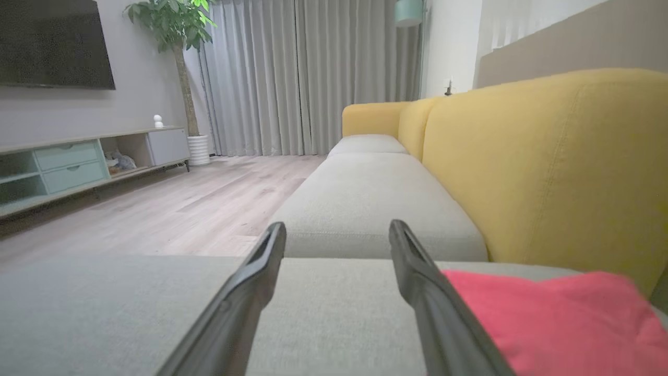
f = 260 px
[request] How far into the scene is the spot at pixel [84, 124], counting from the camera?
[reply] Roughly 81.2 inches.
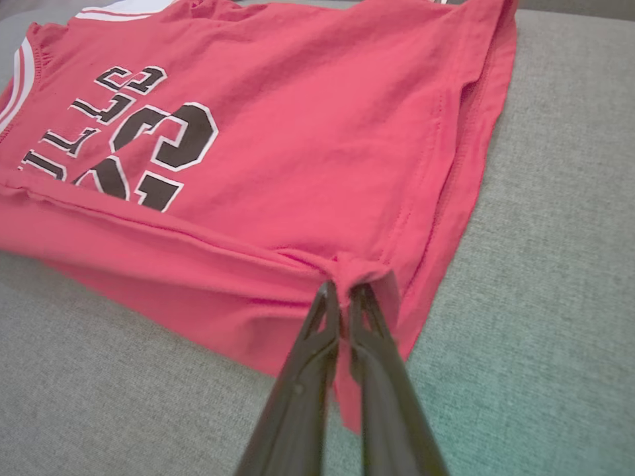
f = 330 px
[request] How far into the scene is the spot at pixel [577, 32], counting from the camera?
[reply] Roughly 7.7 inches.
